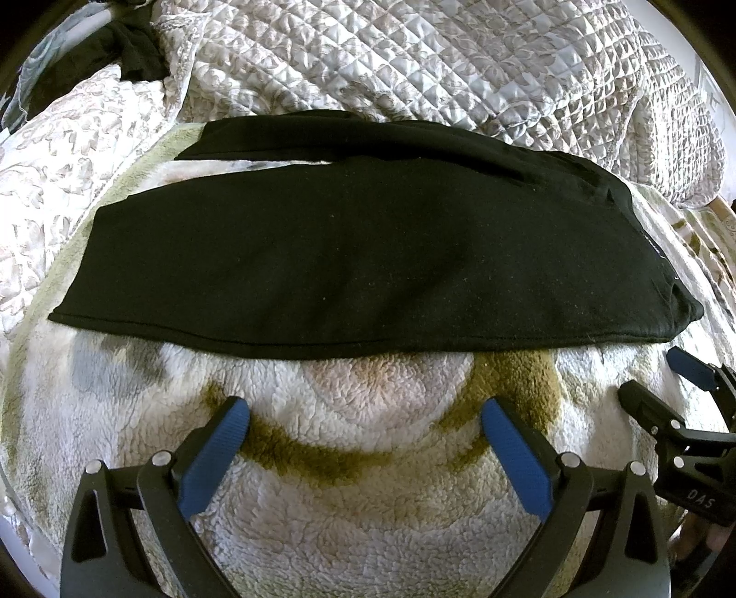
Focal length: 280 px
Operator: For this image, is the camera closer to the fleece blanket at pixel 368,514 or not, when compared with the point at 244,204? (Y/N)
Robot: Y
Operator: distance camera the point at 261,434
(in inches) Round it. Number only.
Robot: 4
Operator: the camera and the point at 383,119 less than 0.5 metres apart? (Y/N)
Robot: Y
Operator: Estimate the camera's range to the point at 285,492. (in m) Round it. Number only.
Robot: 0.08
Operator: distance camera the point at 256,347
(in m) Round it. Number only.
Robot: 0.12
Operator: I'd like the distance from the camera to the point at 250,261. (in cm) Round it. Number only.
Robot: 14
